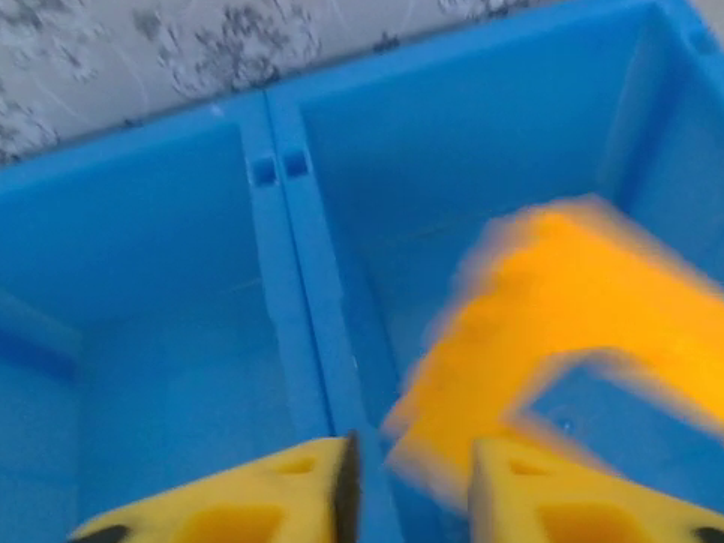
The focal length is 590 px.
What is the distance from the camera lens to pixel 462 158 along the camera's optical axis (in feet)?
0.825

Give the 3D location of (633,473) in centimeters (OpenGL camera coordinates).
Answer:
(11.0, -8.2, -23.2)

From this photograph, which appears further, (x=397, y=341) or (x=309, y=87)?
(x=397, y=341)

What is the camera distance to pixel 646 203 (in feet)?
0.814

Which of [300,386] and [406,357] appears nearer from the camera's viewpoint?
[300,386]

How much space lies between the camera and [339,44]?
24.7cm

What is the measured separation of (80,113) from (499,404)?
0.213m

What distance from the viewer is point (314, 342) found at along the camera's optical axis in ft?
0.547

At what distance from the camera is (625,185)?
0.263m

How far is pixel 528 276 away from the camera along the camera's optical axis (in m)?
0.107

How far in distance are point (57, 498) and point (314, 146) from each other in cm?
18.6

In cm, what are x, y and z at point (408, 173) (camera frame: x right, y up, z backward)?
(2.0, 4.2, -25.2)

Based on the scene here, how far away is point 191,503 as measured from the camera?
0.237 feet

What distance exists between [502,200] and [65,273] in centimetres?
20.2

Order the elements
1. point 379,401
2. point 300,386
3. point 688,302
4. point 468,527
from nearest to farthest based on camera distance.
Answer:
point 688,302 < point 300,386 < point 379,401 < point 468,527

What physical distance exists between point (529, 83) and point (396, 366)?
0.134m

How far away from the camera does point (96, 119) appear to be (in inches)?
9.85

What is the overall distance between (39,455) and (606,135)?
0.281m

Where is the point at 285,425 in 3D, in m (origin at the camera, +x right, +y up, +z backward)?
(-0.034, -0.069, -0.269)

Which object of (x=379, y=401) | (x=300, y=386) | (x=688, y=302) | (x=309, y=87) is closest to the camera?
(x=688, y=302)

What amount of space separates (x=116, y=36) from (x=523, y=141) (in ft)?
0.549

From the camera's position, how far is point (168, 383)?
289mm
